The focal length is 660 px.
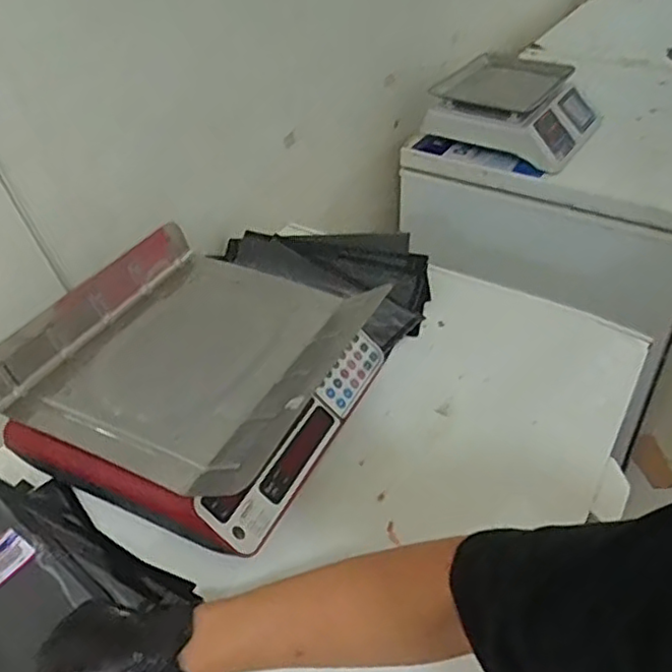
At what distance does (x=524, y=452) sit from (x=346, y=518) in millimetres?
236

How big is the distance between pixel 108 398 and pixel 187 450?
0.452 ft

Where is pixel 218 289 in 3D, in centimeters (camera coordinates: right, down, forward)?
(-16.4, -6.5, 93.1)

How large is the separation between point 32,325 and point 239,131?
1.884 ft

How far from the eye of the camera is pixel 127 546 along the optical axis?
0.719 m

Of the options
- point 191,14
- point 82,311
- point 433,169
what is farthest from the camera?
point 433,169

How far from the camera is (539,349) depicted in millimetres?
970

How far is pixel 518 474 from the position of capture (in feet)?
2.671

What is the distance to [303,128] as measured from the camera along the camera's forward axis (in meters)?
1.310

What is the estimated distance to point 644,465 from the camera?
205.8 centimetres

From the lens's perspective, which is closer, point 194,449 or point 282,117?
point 194,449

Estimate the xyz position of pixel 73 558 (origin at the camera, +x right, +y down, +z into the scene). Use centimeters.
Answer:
(-27.2, 23.1, 69.9)

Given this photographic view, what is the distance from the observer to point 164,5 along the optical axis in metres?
1.051

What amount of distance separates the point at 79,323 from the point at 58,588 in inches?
11.97

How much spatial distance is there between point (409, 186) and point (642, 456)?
1143mm

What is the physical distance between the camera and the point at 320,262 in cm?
113.7

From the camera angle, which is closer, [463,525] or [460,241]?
[463,525]

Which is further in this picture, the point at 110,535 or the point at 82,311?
the point at 82,311

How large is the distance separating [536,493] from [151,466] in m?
0.453

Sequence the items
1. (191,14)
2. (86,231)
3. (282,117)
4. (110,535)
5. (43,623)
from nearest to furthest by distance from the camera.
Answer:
(43,623)
(110,535)
(86,231)
(191,14)
(282,117)

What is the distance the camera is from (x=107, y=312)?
85.0 centimetres

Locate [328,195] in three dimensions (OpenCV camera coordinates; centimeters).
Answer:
(-1.4, -28.7, 135.6)

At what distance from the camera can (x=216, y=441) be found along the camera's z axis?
2.326ft
